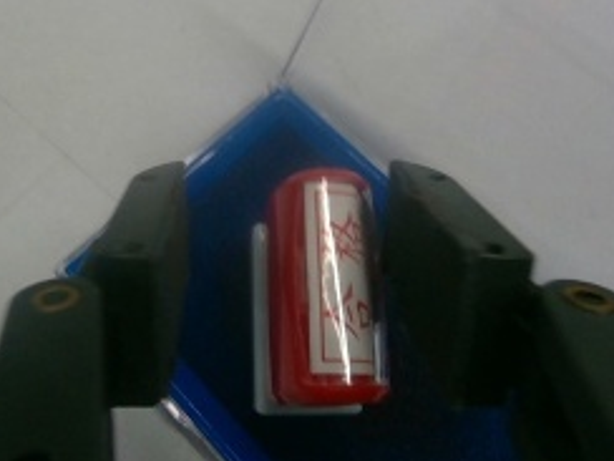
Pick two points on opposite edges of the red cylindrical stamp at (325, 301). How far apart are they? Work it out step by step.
Real span ≈ 4.1 cm
Edge pixels: (320, 169), (329, 403)
Span in pixels = √((329 − 320)² + (403 − 169)²) = 234 px
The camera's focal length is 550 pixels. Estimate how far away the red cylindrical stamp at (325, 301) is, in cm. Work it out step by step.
Distance from the camera = focal length × real span / span in pixels = 550 × 4.1 / 234 = 9.6 cm
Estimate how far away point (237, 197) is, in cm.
15.4
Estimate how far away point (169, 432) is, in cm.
14.5
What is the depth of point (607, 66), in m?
0.192
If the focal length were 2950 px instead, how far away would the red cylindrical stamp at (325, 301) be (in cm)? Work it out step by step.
Distance from the camera = focal length × real span / span in pixels = 2950 × 4.1 / 234 = 51.7 cm
